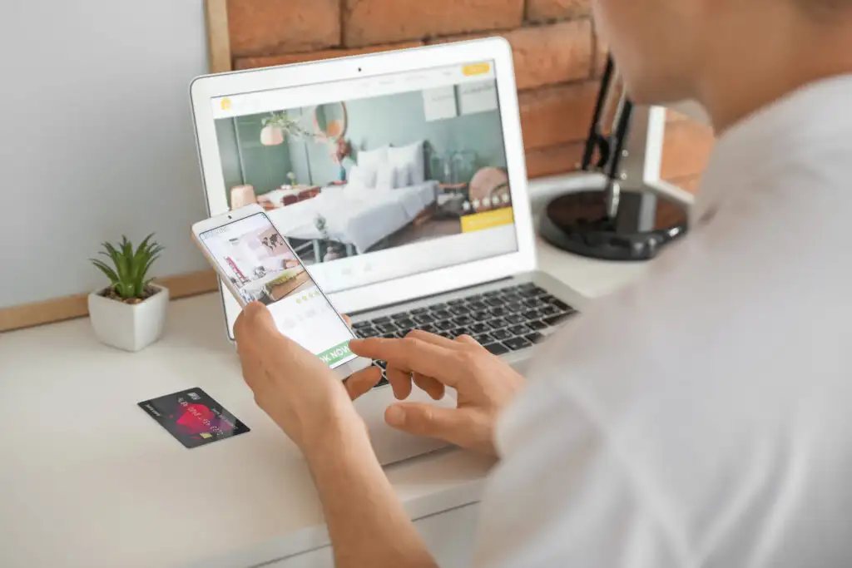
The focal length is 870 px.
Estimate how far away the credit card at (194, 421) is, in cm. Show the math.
Endpoints: (138, 403), (249, 430)
Real size ≈ 11.3 cm
Size in pixels = √((249 - 138)² + (430 - 403)²) = 114 px
Depth = focal length · real size / size in pixels = 870 · 11.3 / 114 = 86.2 cm
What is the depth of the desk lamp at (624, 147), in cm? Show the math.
Endpoints: (613, 61), (540, 235)
Real size ≈ 28.5 cm
Size in pixels = √((613 - 540)² + (235 - 61)²) = 189 px
Depth = focal length · real size / size in pixels = 870 · 28.5 / 189 = 131.2 cm
